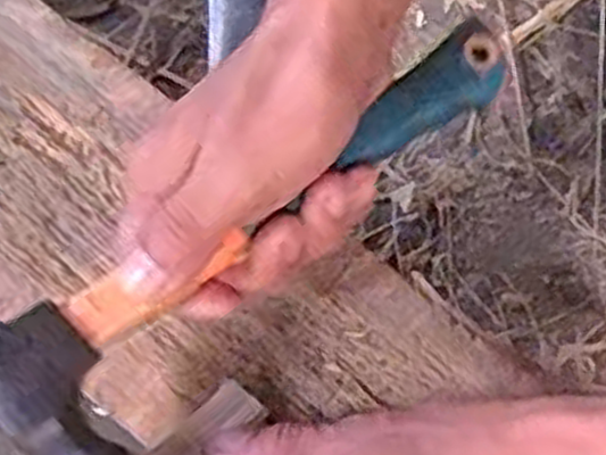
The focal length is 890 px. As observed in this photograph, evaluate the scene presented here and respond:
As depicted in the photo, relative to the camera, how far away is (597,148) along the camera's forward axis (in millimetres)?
410

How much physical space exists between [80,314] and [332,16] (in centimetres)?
12.7

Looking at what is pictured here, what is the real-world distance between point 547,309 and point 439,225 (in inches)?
2.49

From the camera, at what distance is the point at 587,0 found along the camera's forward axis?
444mm

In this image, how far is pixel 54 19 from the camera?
1.351 ft

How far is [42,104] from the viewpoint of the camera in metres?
0.40

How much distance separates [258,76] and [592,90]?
209mm

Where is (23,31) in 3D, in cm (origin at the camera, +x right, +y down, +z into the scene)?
(-11.7, -8.3, 41.4)

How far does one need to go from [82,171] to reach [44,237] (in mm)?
32

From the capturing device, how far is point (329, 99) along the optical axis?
0.29 metres

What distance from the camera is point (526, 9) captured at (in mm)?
449

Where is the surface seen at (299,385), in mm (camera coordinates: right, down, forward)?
(0, 60, 340)

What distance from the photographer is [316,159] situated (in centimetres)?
29.2

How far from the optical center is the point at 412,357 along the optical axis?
33.5cm

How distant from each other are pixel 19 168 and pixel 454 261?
187 mm

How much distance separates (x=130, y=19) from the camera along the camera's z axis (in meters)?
0.47

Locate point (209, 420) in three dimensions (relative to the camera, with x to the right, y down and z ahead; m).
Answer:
(-0.033, 0.071, 0.330)
